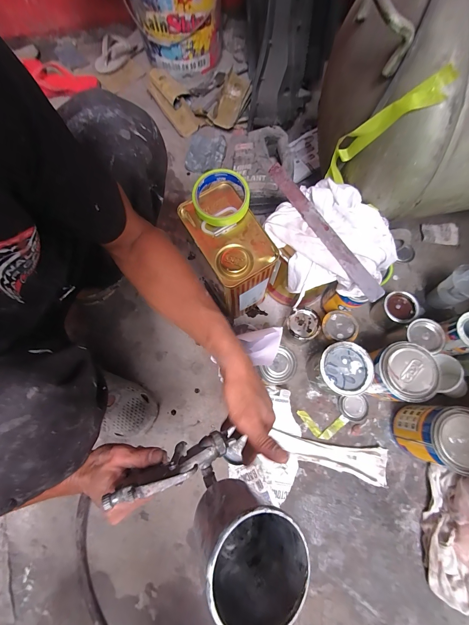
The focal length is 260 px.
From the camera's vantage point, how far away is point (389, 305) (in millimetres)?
594

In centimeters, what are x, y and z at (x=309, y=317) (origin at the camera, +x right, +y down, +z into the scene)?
(16.7, 1.2, 58.5)

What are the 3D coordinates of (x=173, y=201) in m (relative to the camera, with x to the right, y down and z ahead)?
(-0.180, -0.325, 0.771)

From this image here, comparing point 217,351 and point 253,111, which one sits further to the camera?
point 253,111

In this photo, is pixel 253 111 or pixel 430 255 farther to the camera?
pixel 253 111

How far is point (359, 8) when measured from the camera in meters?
0.362

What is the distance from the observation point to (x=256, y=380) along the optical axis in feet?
1.057

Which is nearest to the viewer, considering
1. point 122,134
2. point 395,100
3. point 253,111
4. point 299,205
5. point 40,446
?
point 40,446

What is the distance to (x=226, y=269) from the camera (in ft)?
1.340

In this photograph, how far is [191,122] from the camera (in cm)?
84.8

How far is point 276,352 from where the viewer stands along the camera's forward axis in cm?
48.6

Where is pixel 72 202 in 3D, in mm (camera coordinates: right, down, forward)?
(-149, -101, 243)

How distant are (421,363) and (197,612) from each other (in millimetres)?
617

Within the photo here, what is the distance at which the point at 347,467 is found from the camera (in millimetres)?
544

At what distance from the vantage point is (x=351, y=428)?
1.884ft

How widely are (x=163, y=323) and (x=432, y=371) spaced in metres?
0.567

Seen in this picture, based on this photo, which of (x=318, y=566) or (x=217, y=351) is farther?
(x=318, y=566)

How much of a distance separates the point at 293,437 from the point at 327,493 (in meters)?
0.123

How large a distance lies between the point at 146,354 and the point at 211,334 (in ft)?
1.193

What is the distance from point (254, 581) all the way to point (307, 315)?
1.467 feet

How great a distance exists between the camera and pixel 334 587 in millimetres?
497

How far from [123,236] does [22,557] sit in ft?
2.166

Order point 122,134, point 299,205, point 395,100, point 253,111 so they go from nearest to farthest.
point 122,134 → point 395,100 → point 299,205 → point 253,111
